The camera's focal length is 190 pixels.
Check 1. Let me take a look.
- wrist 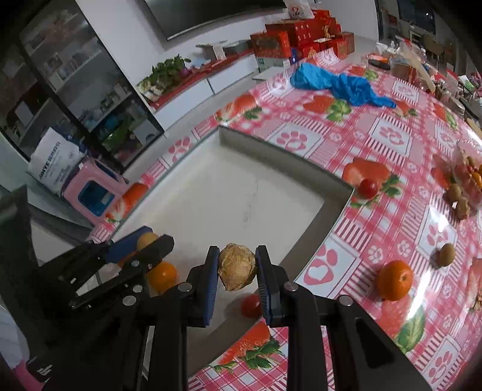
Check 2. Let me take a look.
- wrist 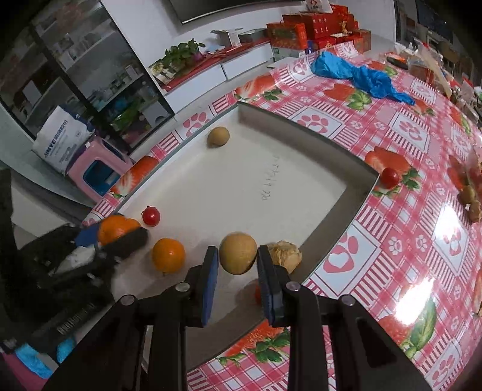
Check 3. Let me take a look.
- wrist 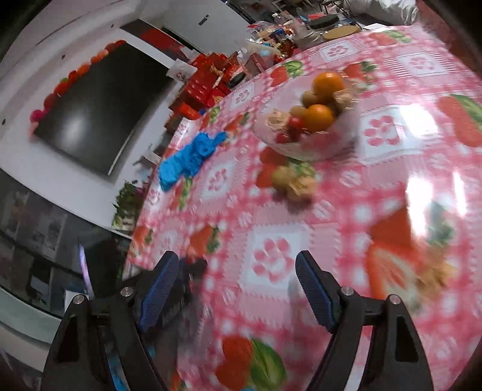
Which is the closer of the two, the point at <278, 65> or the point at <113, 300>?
the point at <113, 300>
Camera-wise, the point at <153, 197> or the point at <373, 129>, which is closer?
the point at <373, 129>
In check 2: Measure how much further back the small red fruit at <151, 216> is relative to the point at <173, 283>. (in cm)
2.8 cm
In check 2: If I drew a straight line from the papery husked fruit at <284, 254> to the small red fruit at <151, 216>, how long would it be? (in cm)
15.8 cm
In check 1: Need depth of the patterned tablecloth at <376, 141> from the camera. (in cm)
20.7 cm
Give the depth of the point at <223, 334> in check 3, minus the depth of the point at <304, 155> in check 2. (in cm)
-3.3 cm
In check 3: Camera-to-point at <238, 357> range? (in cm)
14.3 cm
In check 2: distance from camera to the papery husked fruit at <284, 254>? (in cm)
13.8 cm
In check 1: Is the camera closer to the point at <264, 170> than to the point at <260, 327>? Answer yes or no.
no
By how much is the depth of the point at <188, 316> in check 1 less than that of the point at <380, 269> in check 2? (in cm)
6.3 cm
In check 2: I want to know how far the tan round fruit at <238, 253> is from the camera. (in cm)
10.6 cm
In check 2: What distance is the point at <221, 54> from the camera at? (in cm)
116.5 cm
